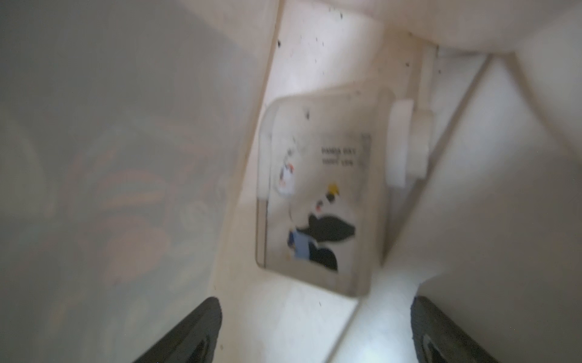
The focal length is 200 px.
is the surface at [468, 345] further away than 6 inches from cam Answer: Nope.
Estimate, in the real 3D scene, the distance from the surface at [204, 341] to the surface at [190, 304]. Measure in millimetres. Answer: 70
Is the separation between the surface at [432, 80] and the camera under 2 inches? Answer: Nope.
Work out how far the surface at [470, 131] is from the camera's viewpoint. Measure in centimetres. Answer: 8.2
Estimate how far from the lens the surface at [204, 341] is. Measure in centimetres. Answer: 8.4
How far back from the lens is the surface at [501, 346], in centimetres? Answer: 7.4
